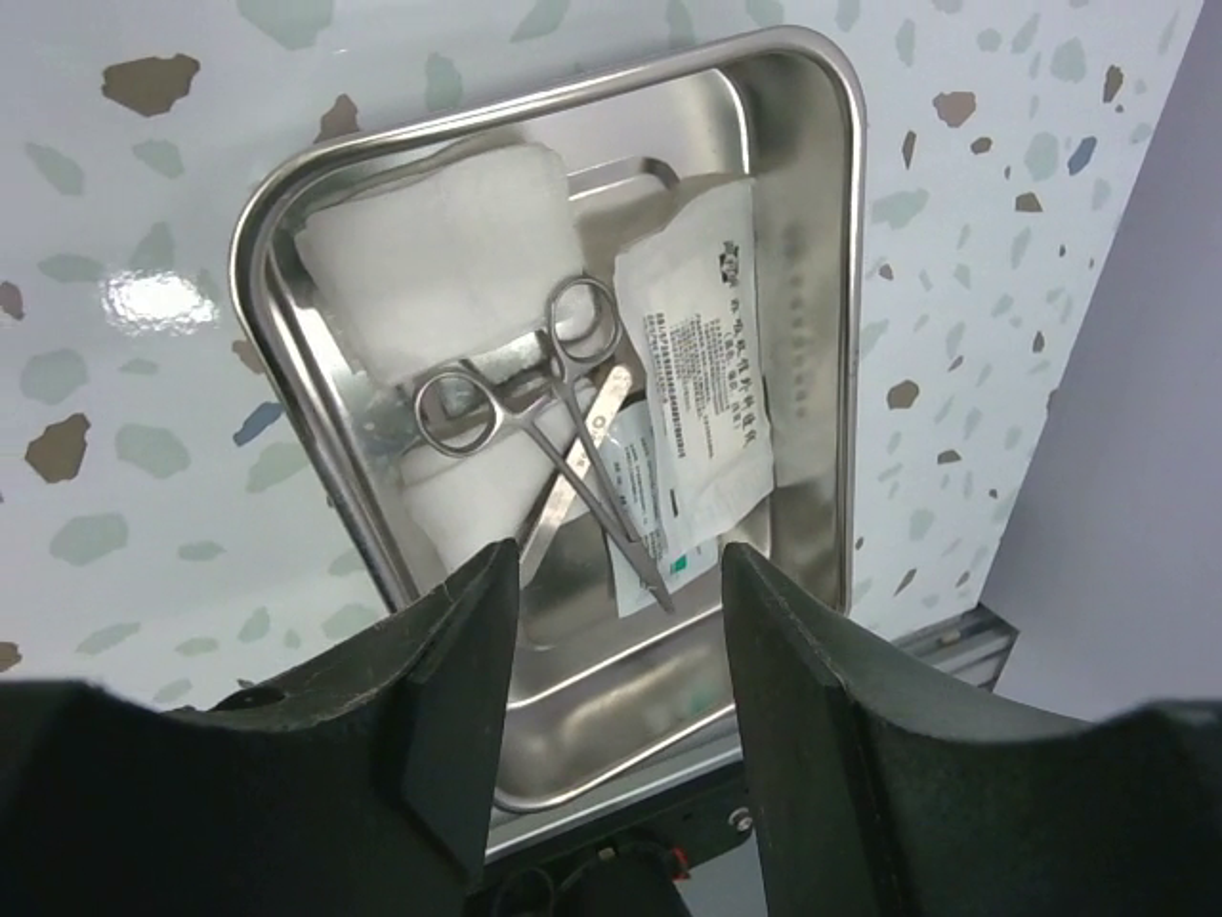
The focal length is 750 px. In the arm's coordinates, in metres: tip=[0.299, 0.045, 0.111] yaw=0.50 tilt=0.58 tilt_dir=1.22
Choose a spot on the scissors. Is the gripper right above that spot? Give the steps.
Scissors: pixel (569, 363)
Going straight down, the gripper lands at: (480, 388)
Gap right in the picture ≈ 0.029 m
Gap up in the picture ≈ 0.003 m
Picture right, in the arm's axes = (cos(yaw), sin(yaw)) = (cos(0.50), sin(0.50)) = (0.878, 0.479)
Picture up, in the arm's axes = (-sin(yaw), cos(yaw)) = (-0.479, 0.878)
Move = gap right * picture right + gap up * picture up = 0.029 * (0.878, 0.479) + 0.003 * (-0.479, 0.878) = (0.024, 0.017) m
Target = tip + move = (0.299, 0.045) + (0.024, 0.017) = (0.323, 0.062) m
Distance to move = sqrt(0.024^2 + 0.017^2) = 0.029 m
Lined up (within 0.02 m)? 0.029 >= 0.02, so no
